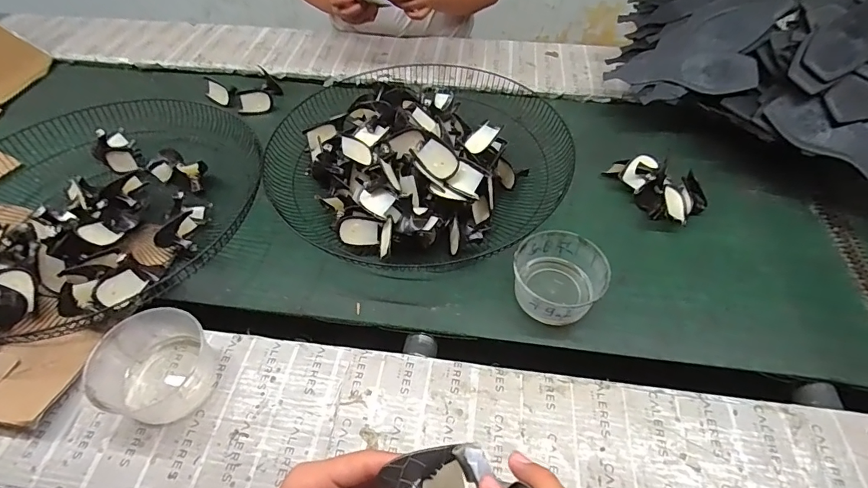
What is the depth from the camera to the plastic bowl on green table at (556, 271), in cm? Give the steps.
Opposite edges: (514, 276), (611, 276)
Actual size across the line of sight ≈ 12.7 cm
Apparent size = 611 - 514 = 97 px
Focal length ≈ 440 px
Depth = focal length × actual size / apparent size = 440 × 12.7 / 97 = 57.6 cm
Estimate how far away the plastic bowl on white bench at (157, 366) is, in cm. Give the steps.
Opposite edges: (83, 369), (216, 369)
Actual size across the line of sight ≈ 14.8 cm
Apparent size = 216 - 83 = 133 px
Depth = focal length × actual size / apparent size = 440 × 14.8 / 133 = 49.0 cm
